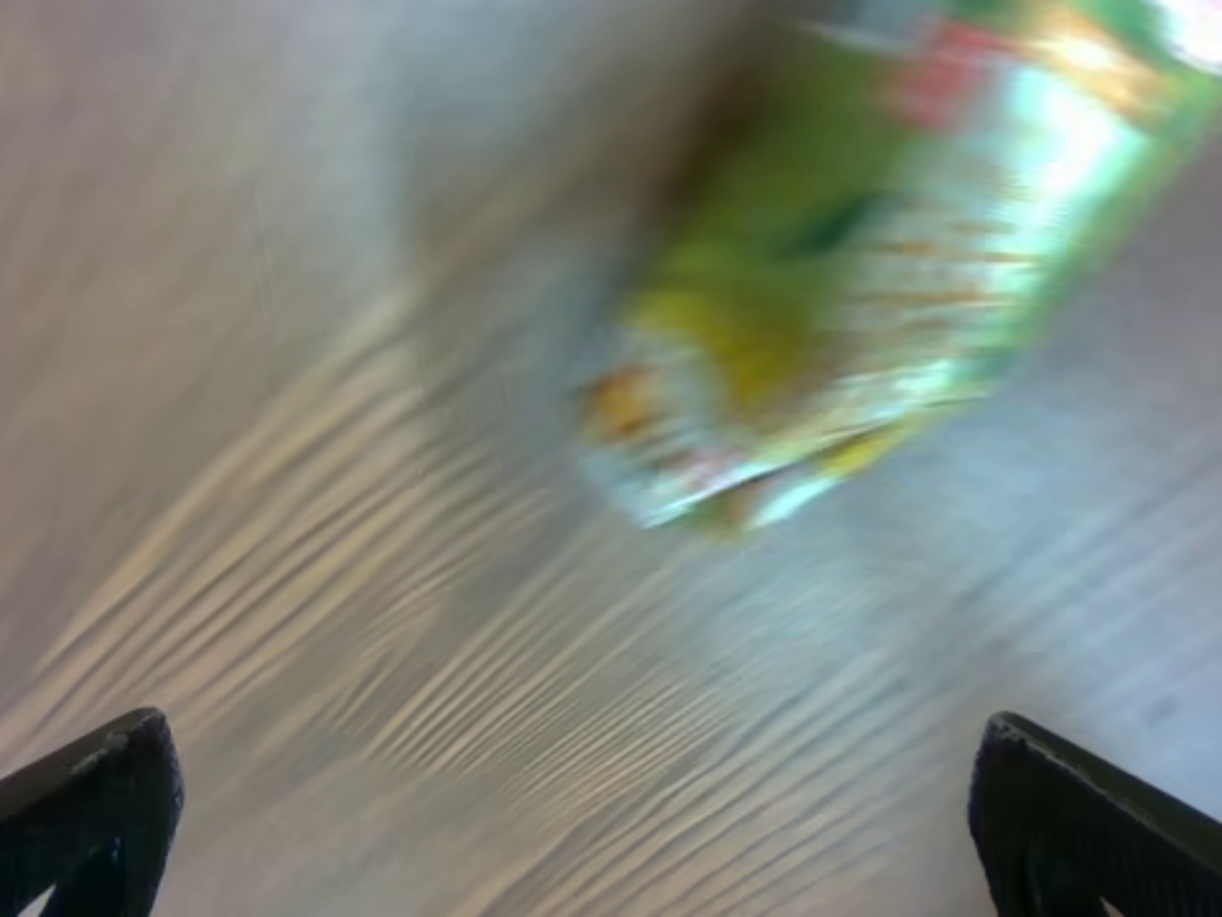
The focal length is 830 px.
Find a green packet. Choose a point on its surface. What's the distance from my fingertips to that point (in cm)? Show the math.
Where the fingertips would meet: at (569, 758), depth ≈ 9.5 cm
Green packet: at (971, 138), depth ≈ 12.6 cm
Ahead = object depth − fingertip depth = 12.6 − 9.5 = 3.1 cm
Right of the fingertips ≈ 6.2 cm
Down from the fingertips ≈ -8.3 cm
Straight-line distance = √(ahead² + right² + down²) = √(3.1² + 6.2² + (-8.3)²) = 10.8 cm
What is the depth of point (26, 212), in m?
0.185
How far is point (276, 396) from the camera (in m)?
0.203
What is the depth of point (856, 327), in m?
0.143
